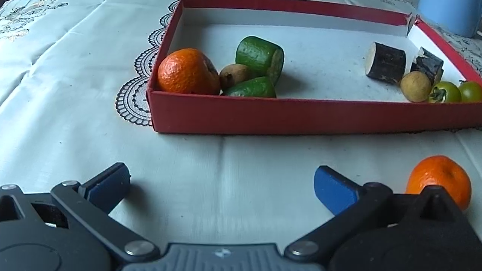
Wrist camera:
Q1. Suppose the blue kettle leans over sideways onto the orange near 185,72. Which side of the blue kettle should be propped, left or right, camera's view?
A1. left

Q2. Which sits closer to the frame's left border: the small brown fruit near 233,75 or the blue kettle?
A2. the small brown fruit

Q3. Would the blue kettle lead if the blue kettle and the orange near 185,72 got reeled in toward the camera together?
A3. no

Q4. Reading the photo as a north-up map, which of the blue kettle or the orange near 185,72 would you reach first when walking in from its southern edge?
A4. the orange

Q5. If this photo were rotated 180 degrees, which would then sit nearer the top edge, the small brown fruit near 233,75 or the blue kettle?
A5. the small brown fruit

